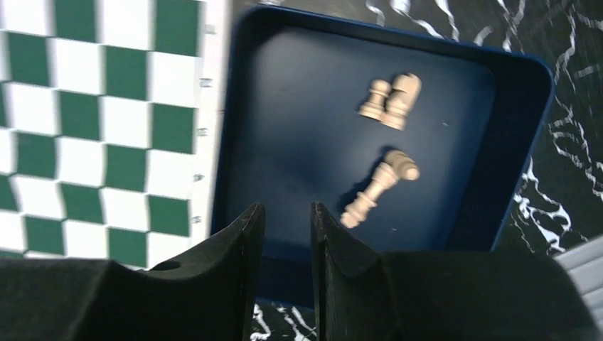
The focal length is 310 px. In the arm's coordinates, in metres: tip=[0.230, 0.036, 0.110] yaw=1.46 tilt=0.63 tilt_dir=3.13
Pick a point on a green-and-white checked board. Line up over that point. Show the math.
Green-and-white checked board: at (109, 103)
Going straight down, the gripper lands at: (299, 166)
Gap right in the picture ~ -0.145 m
Gap up in the picture ~ 0.050 m
Picture right, in the arm's axes = (cos(yaw), sin(yaw)) = (cos(1.46), sin(1.46)) = (0.111, 0.994)
Picture up, in the arm's axes = (-sin(yaw), cos(yaw)) = (-0.994, 0.111)
Move = gap right * picture right + gap up * picture up = -0.145 * (0.111, 0.994) + 0.050 * (-0.994, 0.111) = (-0.066, -0.139) m
Goal = tip + move = (0.230, 0.036) + (-0.066, -0.139) = (0.164, -0.103) m
Length of the move = sqrt((-0.066)**2 + (-0.139)**2) = 0.154 m
Lined up to begin with (within 0.02 m)? 0.154 >= 0.02, so no
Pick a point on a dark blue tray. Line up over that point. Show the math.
Dark blue tray: at (304, 149)
Going straight down, the gripper lands at: (299, 166)
Gap right in the picture ~ 0.004 m
Gap up in the picture ~ 0.015 m
Picture right, in the arm's axes = (cos(yaw), sin(yaw)) = (cos(1.46), sin(1.46)) = (0.111, 0.994)
Picture up, in the arm's axes = (-sin(yaw), cos(yaw)) = (-0.994, 0.111)
Move = gap right * picture right + gap up * picture up = 0.004 * (0.111, 0.994) + 0.015 * (-0.994, 0.111) = (-0.014, 0.006) m
Goal = tip + move = (0.230, 0.036) + (-0.014, 0.006) = (0.216, 0.042) m
Length of the move = sqrt((-0.014)**2 + 0.006**2) = 0.015 m
Lined up to begin with (within 0.02 m)? 0.015 < 0.02, so yes
